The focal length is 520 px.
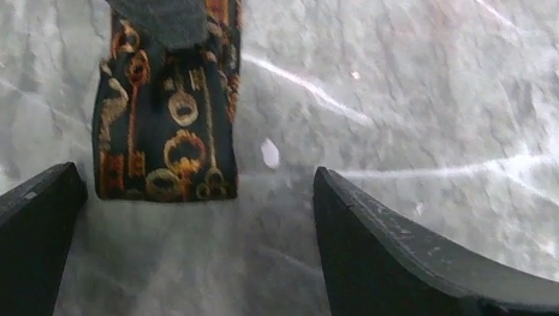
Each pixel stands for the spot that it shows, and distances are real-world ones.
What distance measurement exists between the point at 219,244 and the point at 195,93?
0.04 metres

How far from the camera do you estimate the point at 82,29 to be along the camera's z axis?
16.1 cm

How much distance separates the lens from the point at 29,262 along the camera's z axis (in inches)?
4.36

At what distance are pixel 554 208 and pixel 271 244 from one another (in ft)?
0.28

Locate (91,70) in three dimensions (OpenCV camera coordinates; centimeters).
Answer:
(-6.0, -2.8, 15.8)

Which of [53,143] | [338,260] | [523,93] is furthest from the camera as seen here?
[523,93]

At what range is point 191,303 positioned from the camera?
14.5cm

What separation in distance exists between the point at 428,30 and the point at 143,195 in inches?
4.20

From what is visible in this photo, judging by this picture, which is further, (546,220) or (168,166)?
(546,220)

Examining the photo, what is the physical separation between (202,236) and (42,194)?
4.8cm

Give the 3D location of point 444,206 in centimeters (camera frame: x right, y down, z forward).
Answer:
(4.8, 1.4, 16.1)

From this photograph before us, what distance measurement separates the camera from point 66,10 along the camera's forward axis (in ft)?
0.53

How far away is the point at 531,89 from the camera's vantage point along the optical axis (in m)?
0.17

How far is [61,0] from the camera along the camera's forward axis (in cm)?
16.2

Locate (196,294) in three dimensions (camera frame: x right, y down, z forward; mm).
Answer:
(-24, 38, 146)

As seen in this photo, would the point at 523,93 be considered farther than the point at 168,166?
Yes

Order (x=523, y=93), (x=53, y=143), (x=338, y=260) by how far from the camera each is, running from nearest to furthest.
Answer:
(x=338, y=260) < (x=53, y=143) < (x=523, y=93)

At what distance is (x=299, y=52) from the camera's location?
16.8cm

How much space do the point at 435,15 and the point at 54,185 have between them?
5.20 inches

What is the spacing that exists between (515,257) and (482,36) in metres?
0.07

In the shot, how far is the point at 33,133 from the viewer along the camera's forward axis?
5.92 inches

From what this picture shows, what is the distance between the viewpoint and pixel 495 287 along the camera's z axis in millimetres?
74

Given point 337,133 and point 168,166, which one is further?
point 337,133
